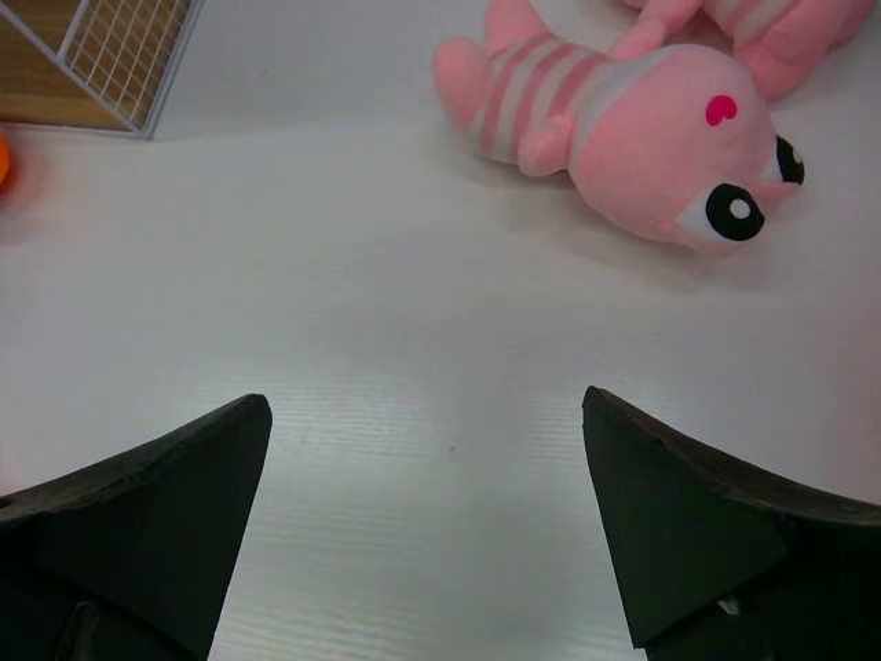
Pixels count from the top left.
Would swinging the camera left bring the pink plush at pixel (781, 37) closer to the middle of the image? No.
If y grows downward from the top of the photo, does the pink animal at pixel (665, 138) have a bigger y than the pink plush? Yes.
If you stood where the camera is, facing the same way, which way, right or left, would you turn your head to look straight at the pink animal? Right.
If the camera were level and pointing due north, would the pink animal be toward the east or west? East.
